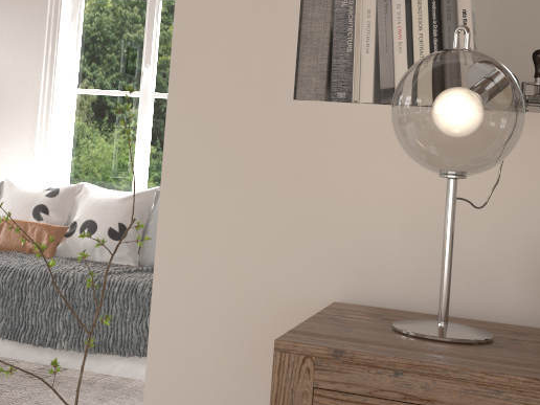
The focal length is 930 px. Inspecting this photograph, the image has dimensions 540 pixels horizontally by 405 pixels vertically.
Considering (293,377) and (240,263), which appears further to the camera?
(240,263)

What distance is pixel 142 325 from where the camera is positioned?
13.0 ft

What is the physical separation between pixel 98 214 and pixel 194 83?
296cm

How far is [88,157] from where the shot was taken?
18.2 feet

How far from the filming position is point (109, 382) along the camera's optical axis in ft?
12.9

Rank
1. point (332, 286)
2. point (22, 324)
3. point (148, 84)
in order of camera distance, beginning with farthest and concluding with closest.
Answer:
point (148, 84)
point (22, 324)
point (332, 286)

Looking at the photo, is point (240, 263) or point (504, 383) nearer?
point (504, 383)

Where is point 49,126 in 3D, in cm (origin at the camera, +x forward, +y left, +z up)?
(541, 131, 45)

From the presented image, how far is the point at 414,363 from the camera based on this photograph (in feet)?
3.71

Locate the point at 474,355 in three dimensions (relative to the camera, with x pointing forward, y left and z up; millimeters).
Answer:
(1199, -250, -187)

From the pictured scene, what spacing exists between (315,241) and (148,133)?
395 centimetres

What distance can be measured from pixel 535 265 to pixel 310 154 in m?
0.39

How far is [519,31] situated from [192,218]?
349cm

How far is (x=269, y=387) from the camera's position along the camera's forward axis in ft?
5.28

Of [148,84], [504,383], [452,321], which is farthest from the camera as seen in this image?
[148,84]

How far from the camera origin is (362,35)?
5.15ft

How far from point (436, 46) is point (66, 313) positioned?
113 inches

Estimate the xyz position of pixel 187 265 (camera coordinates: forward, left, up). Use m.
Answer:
(1.64, 0.14, -0.11)

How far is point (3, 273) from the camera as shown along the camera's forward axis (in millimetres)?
4160

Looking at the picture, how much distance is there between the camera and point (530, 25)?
470 cm

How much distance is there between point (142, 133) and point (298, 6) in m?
3.92

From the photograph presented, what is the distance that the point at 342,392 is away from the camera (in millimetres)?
1152

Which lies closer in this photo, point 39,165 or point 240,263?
point 240,263
